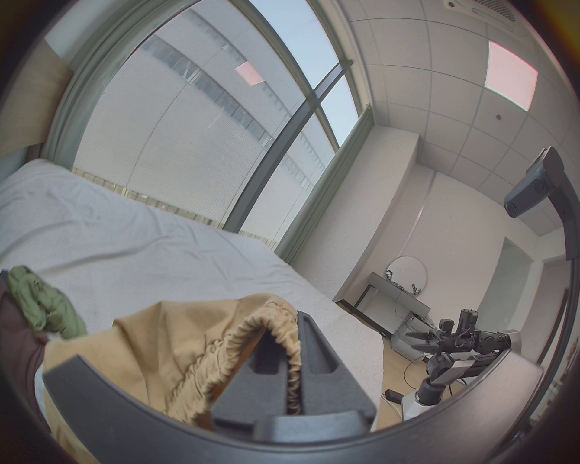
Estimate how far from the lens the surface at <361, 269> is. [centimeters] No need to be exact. 238
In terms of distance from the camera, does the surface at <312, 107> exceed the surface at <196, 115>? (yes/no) Yes.
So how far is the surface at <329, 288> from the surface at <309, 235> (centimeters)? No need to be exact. 77
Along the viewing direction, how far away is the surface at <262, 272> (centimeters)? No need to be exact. 95
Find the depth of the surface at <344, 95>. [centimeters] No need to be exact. 167
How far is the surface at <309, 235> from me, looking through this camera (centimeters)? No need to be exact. 220
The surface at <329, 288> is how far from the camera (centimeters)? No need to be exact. 193
